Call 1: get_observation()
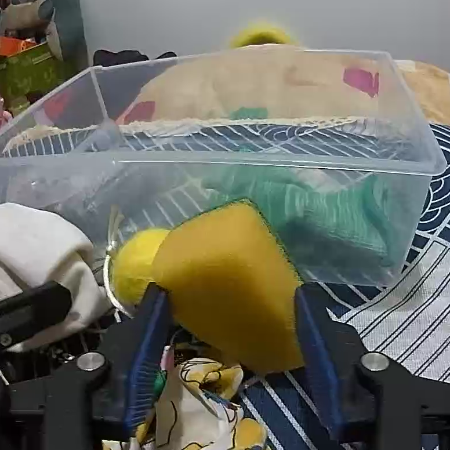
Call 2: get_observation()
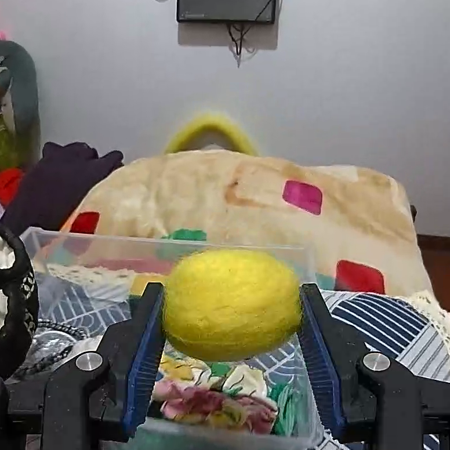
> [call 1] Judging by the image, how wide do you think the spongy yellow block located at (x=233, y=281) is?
To fit around the spongy yellow block located at (x=233, y=281), the fingers should spread 4.1 cm.
